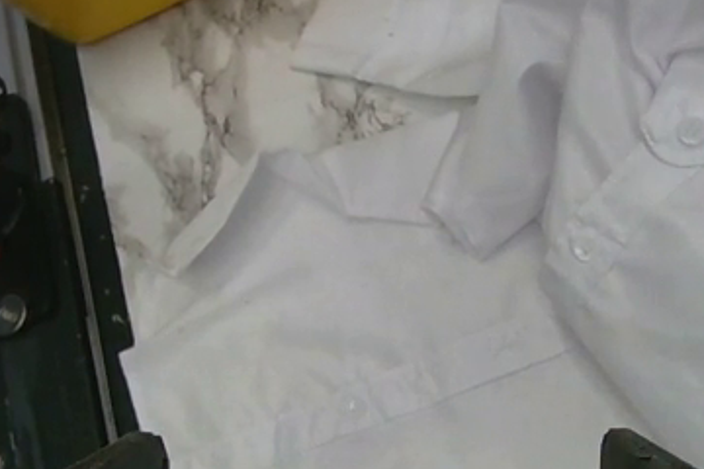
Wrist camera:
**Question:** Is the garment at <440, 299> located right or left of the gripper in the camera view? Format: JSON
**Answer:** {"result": "right"}

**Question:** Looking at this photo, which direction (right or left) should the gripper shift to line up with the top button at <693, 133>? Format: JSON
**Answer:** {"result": "right"}

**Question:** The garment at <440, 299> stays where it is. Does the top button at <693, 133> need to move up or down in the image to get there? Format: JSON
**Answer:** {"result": "down"}

